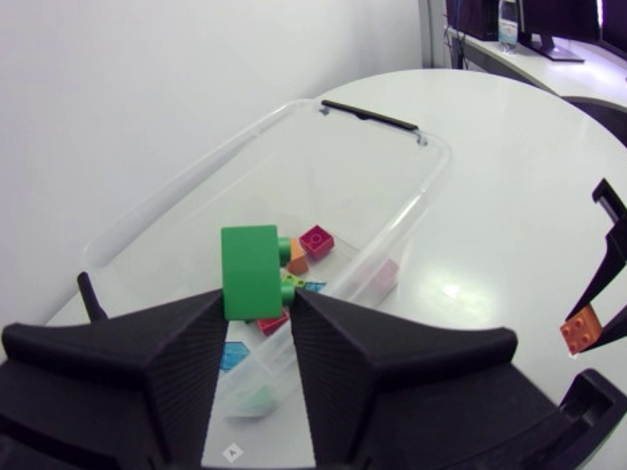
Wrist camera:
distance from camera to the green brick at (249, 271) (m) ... 0.097
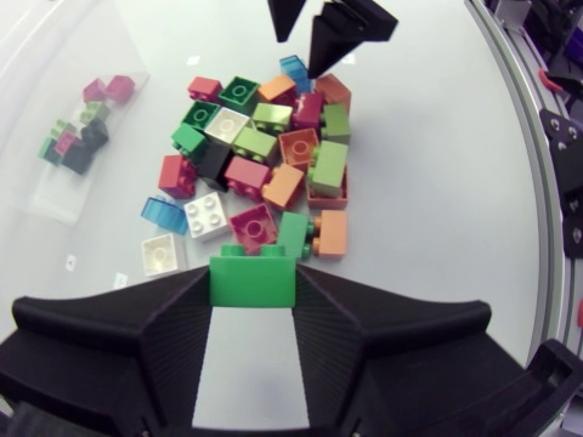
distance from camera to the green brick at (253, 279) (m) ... 0.100
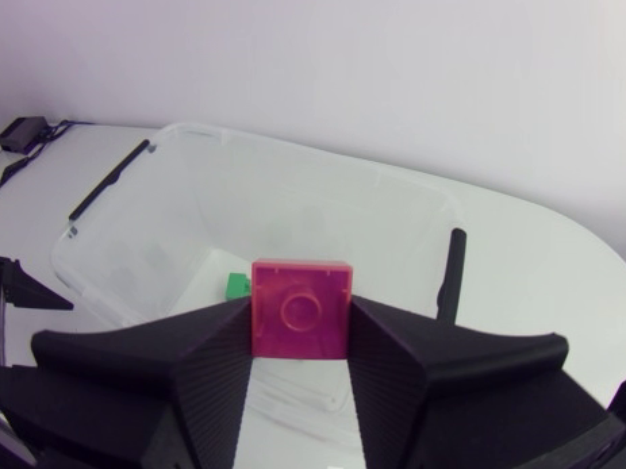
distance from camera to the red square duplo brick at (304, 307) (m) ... 0.094
